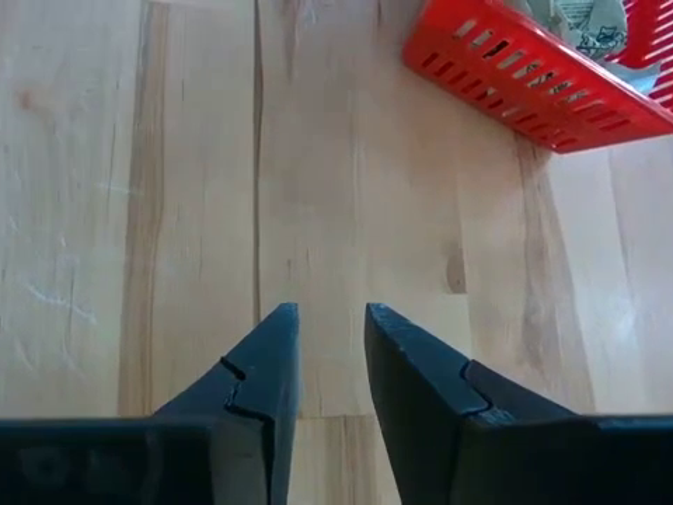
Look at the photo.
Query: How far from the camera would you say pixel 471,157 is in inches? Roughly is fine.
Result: About 8 inches.
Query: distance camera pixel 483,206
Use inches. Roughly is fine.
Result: About 8 inches.
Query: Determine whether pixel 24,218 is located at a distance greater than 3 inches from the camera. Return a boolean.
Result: True
